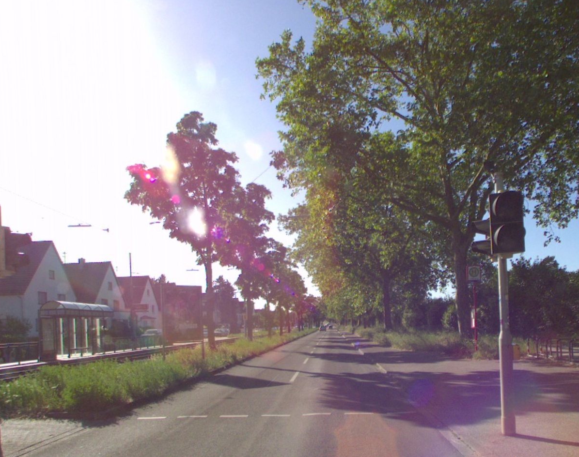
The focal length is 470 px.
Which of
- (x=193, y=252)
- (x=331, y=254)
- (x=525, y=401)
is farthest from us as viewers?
(x=331, y=254)

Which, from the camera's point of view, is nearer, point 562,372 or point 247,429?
point 247,429

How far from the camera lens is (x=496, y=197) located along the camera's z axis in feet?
19.3

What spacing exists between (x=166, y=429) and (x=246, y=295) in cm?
2347

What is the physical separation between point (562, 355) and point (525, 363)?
236 cm

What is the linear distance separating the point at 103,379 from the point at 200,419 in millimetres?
2721

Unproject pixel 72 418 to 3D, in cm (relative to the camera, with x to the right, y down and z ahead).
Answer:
(-347, 300, 740)

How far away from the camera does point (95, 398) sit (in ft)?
26.7

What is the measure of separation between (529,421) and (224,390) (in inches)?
278

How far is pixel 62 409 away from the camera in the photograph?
8.10 meters

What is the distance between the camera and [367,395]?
9315mm

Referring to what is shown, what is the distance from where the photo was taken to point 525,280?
24903 mm

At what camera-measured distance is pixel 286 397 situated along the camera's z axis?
9543mm

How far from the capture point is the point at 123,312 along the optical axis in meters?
67.4

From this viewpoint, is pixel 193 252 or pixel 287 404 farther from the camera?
pixel 193 252

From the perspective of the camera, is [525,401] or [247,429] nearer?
[247,429]

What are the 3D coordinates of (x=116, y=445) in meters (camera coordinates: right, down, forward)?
(-2.25, 2.77, 5.88)

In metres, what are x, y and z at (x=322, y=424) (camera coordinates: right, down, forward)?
(0.50, 2.88, 6.62)

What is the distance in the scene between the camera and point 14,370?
62.0 ft

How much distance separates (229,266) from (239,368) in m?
4.96

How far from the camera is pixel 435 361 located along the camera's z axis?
49.5 feet

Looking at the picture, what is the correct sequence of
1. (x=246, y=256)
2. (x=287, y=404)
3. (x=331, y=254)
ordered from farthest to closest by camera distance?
(x=331, y=254) > (x=246, y=256) > (x=287, y=404)

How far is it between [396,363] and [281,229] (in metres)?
27.3
